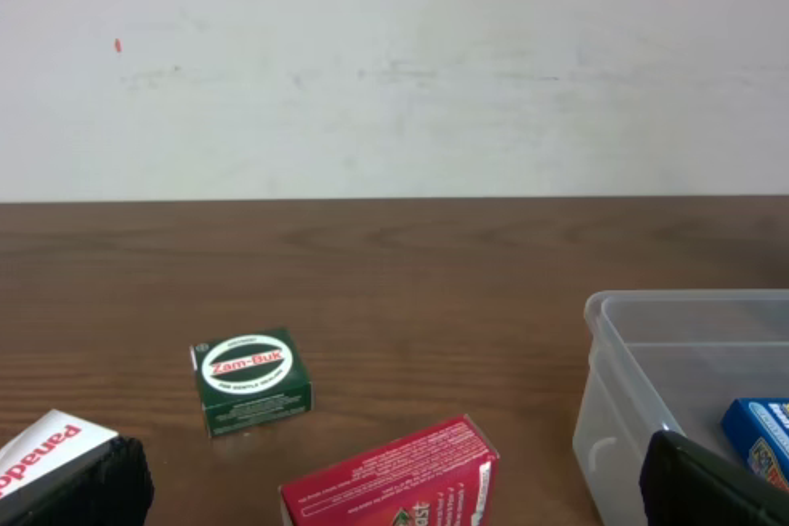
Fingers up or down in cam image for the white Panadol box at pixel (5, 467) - down
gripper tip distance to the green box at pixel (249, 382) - 23.4 cm
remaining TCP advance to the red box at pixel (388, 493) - 7.1 cm
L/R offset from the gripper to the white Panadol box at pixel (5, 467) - left 18.8 cm
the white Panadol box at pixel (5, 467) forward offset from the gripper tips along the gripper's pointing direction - 11.7 cm
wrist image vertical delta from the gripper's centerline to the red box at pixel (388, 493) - down 9.0 cm
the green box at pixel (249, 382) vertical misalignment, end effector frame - down 12.3 cm
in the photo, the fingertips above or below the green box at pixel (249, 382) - below
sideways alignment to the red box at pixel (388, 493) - right 0.2 cm
